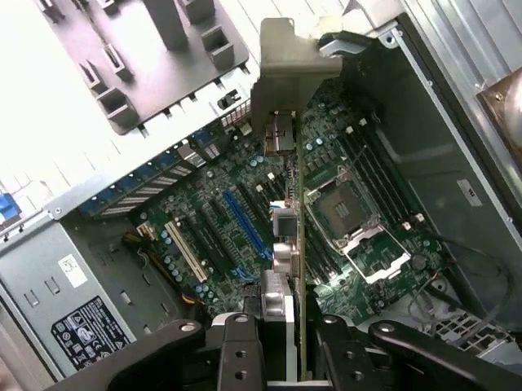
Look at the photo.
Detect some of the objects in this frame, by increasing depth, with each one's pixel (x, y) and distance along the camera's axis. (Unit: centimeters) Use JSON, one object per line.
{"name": "metal computer case", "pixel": [445, 170], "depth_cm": 32.8}
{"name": "black plastic panel", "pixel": [157, 54], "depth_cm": 42.6}
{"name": "black cable", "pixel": [431, 309], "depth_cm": 44.1}

